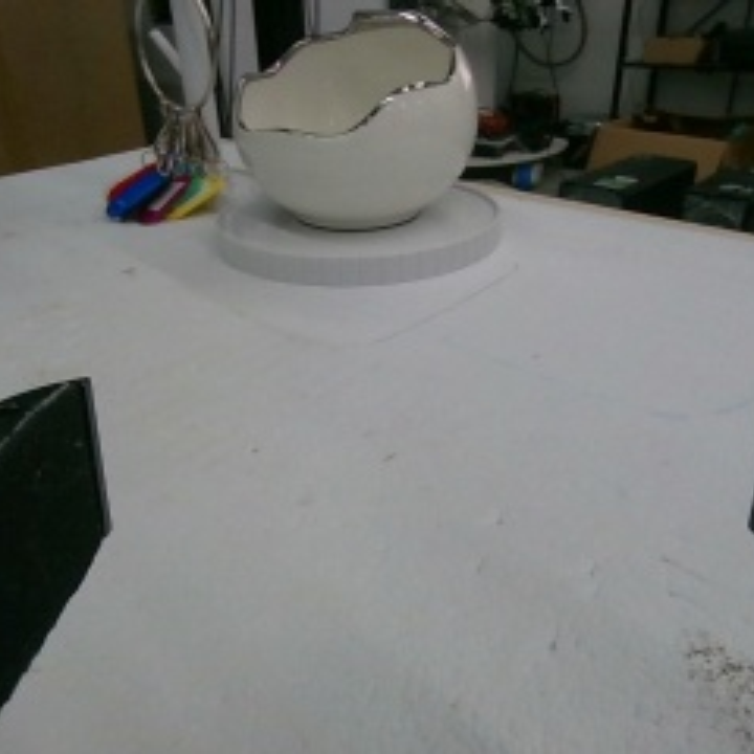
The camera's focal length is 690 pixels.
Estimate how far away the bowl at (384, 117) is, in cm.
35.4
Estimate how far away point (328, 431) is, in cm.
23.2
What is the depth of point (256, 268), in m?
0.360
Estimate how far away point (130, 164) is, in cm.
63.4
